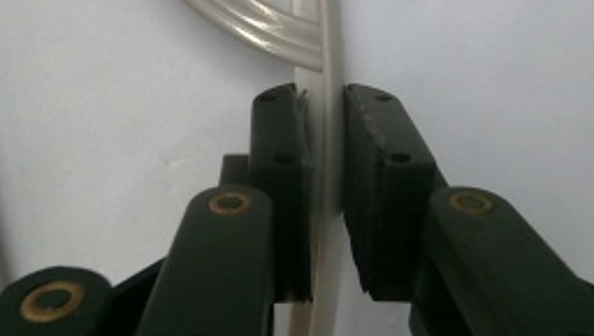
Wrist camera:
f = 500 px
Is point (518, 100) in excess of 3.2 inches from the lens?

yes

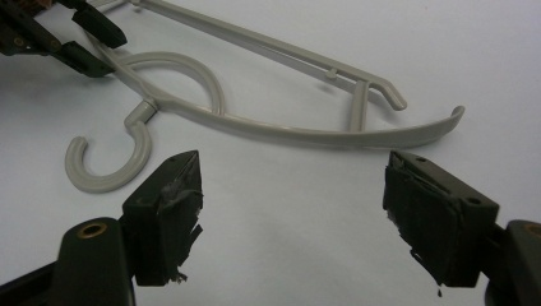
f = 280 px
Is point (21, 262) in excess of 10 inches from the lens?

no

